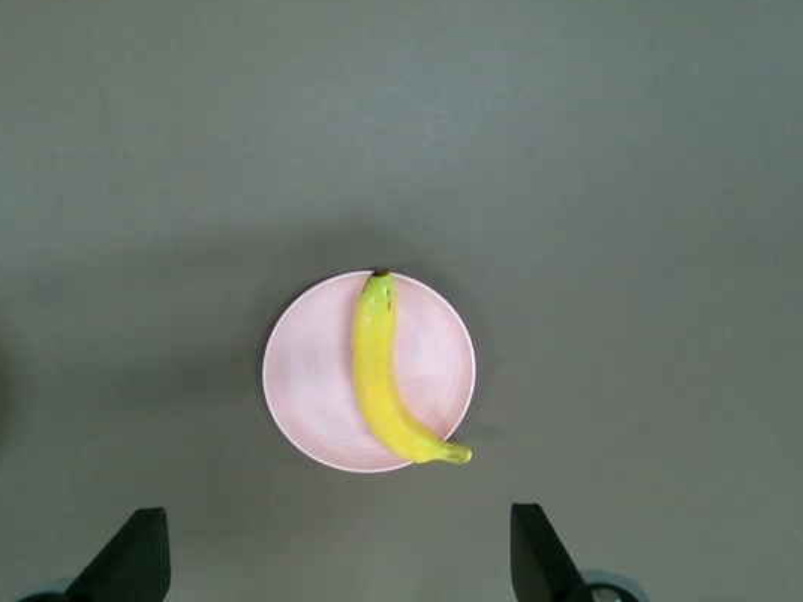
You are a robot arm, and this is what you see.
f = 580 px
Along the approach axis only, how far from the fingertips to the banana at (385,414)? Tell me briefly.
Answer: 14.3 in forward.
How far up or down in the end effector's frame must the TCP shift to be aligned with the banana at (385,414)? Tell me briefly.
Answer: It's 3.3 in down in the gripper's frame.
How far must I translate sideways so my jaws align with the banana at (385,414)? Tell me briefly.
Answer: About 0.8 in to the right.
